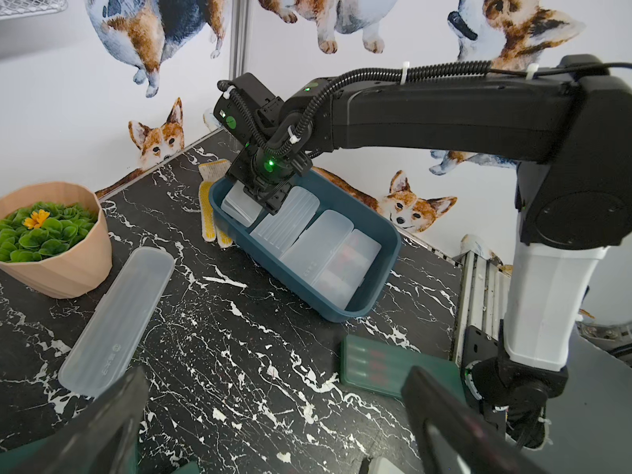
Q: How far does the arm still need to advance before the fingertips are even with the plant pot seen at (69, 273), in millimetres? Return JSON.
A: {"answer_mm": 233}
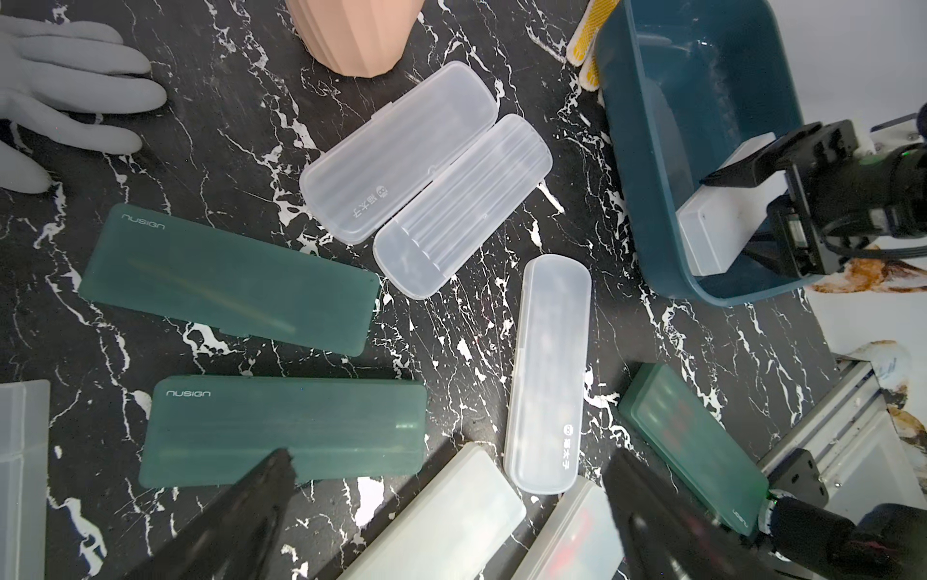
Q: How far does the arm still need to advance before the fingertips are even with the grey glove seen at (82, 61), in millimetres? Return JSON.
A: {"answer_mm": 223}
